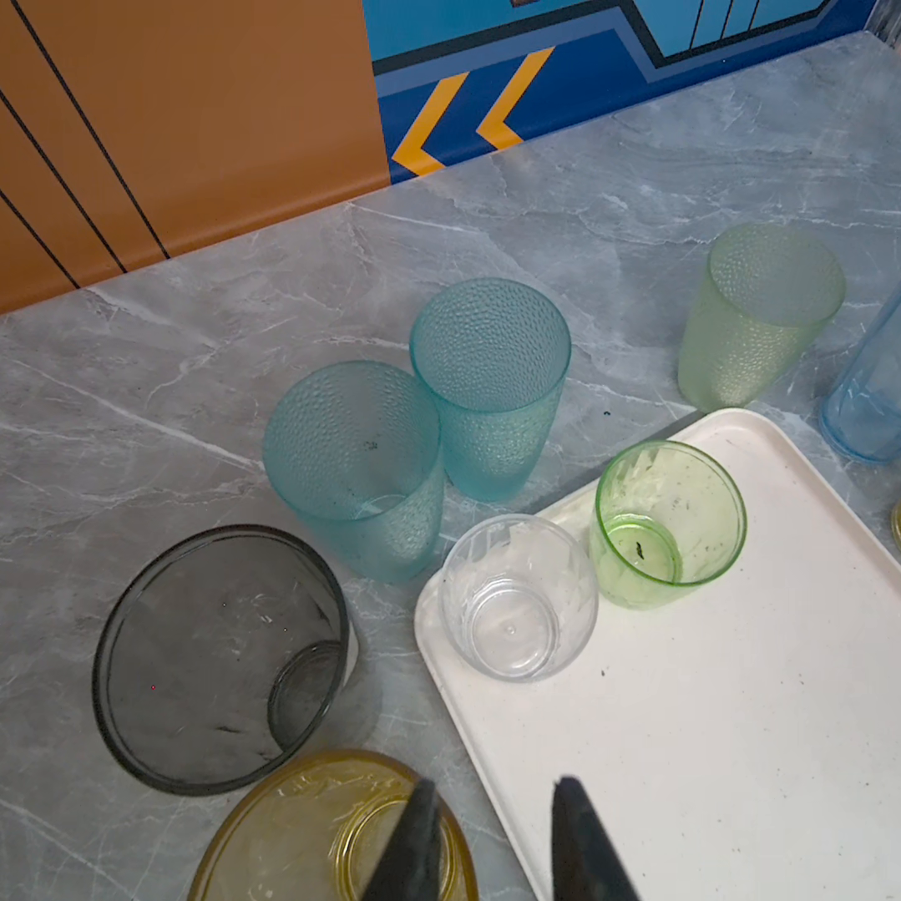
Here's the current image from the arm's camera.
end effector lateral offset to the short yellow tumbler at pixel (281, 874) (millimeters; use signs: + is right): -63
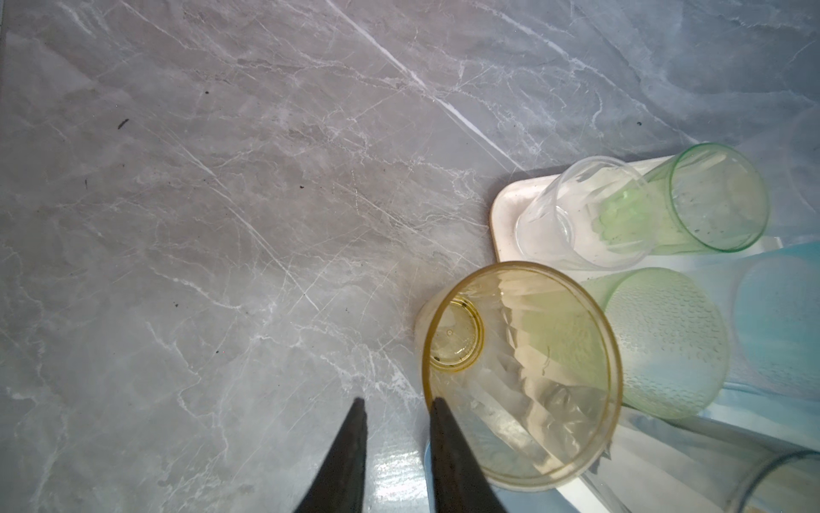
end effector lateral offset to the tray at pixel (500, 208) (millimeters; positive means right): +95
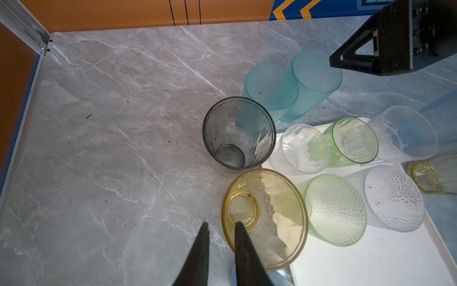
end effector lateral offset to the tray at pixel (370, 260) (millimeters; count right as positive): +247
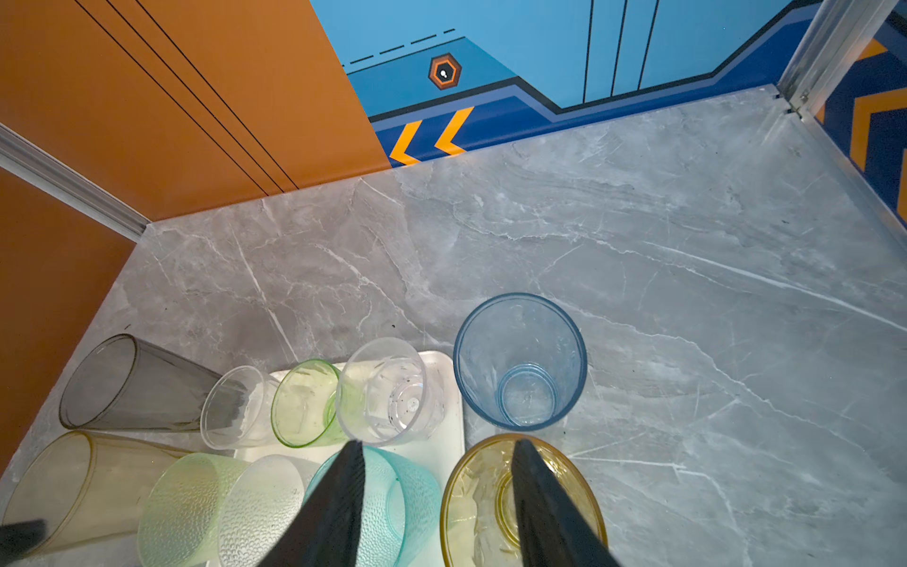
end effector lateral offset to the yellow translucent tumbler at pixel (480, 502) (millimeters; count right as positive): +23
